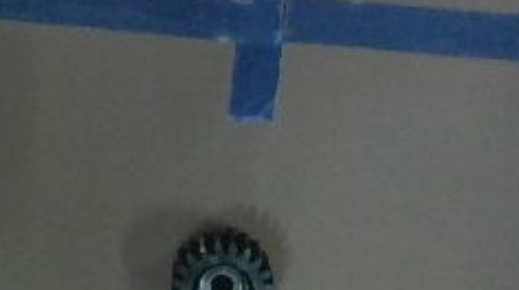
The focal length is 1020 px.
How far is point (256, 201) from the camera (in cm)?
22.4
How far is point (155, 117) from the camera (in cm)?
22.0
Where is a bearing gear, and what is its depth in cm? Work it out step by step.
Position in the image: (223, 280)
Edge pixels: (172, 282), (273, 282)
Span in the image = 273 - 172 = 101 px
Actual span ≈ 2.2 cm
Depth = focal length * actual span / span in the image = 1020 * 2.2 / 101 = 22.2 cm
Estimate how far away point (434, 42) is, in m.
0.216
